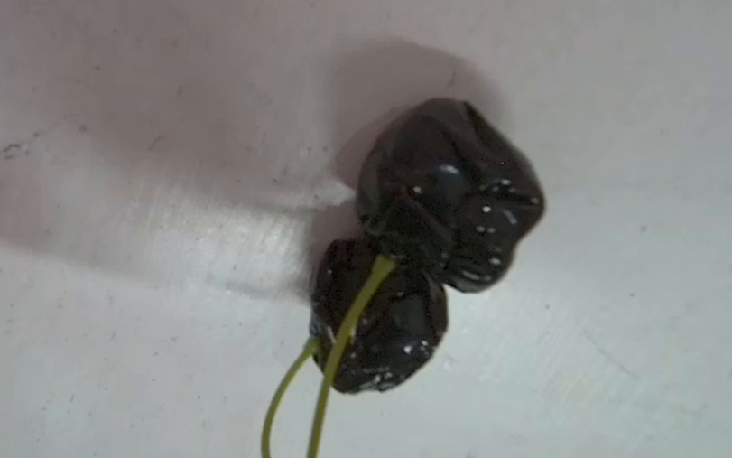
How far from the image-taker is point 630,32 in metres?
0.126

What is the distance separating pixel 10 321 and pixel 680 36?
14.7 cm

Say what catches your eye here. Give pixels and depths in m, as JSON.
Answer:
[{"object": "black berries", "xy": [422, 243], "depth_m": 0.110}]

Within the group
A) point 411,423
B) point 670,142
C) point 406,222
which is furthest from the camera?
point 411,423

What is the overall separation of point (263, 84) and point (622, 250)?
89mm

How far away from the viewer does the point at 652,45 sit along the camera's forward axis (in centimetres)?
12.8

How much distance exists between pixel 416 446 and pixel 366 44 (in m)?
0.101

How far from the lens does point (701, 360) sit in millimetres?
172

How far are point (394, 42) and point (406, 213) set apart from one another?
0.031 meters

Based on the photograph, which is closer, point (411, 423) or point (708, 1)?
point (708, 1)

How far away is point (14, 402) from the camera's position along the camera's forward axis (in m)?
0.132

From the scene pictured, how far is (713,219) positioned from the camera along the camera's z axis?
152 mm

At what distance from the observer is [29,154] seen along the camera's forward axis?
108mm

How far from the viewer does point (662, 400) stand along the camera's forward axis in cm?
17.6

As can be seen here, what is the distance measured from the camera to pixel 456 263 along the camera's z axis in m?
0.113

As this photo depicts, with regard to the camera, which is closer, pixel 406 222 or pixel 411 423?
pixel 406 222

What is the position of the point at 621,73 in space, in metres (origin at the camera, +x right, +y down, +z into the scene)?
(0.048, -0.029, 0.130)

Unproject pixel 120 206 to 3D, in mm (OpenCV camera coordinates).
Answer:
(-51, -4, 117)
